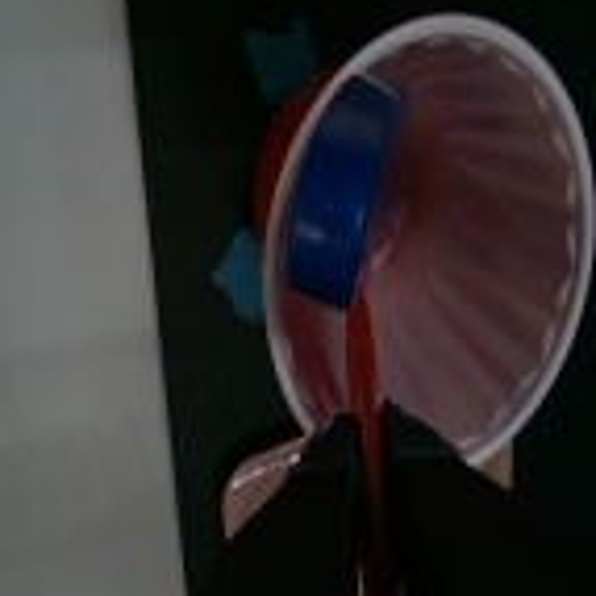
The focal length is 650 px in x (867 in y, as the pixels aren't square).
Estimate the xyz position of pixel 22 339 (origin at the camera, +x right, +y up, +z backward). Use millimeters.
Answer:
(-111, -13, -271)

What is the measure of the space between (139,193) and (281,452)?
0.112 meters

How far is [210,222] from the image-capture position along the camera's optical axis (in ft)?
0.924

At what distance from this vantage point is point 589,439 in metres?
0.376

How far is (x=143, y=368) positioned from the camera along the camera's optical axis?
0.288 metres

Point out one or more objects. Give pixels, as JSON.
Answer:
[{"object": "blue knife", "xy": [335, 193]}]

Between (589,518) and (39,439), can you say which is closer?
(39,439)

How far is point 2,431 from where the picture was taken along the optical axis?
27.6 cm

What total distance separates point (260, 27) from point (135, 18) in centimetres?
4.8

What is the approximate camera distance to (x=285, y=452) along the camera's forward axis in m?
0.314

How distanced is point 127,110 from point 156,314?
0.064 metres

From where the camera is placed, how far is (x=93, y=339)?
27.9 centimetres

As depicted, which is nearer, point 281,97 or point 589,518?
point 281,97

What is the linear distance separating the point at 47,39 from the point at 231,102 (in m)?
0.069

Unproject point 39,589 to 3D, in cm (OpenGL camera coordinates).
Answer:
(-11.8, -10.0, -29.7)

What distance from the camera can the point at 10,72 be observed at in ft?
0.818

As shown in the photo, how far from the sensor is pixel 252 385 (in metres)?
0.304
